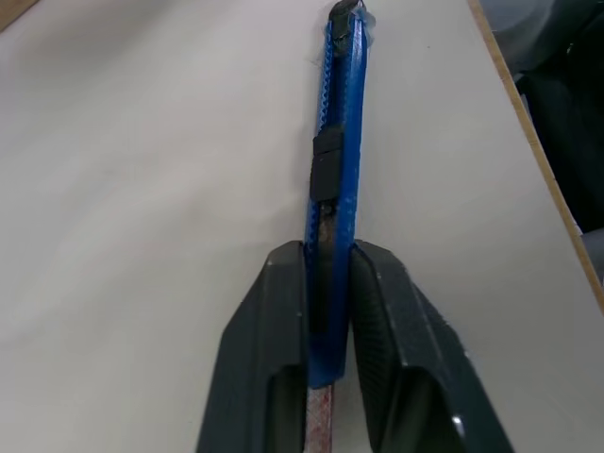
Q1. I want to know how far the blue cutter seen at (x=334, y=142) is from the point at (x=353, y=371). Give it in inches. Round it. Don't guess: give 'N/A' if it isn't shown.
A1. Straight line: 2 inches.

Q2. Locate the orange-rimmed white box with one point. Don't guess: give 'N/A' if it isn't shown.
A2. N/A

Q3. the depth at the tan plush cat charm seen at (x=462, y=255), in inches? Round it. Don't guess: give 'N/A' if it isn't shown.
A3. N/A

